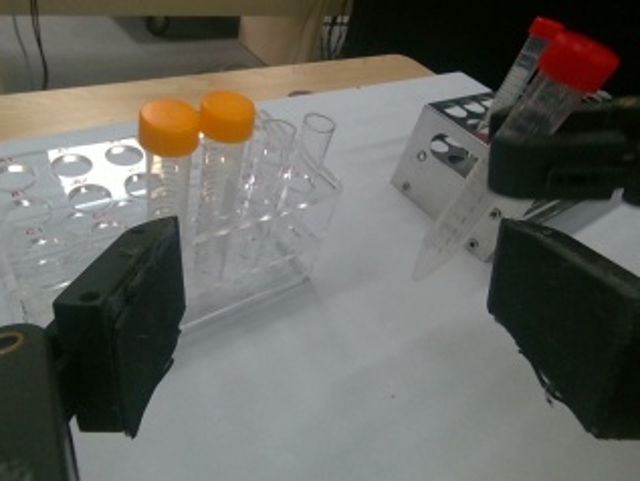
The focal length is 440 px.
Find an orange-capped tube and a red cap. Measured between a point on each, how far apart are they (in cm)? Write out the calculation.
Orange-capped tube: pixel (168, 120), depth ~ 14.9 cm
Red cap: pixel (580, 61), depth ~ 13.7 cm
Offset in the image plane ~ 13.4 cm
Depth offset = 14.9 - 13.7 = 1.2 cm
Straight-line distance = sqrt(offset in the image plane**2 + depth offset**2) = sqrt(13.4**2 + 1.2**2) = 13.5 cm
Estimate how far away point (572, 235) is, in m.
0.37
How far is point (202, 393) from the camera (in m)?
0.21
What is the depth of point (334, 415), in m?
0.21
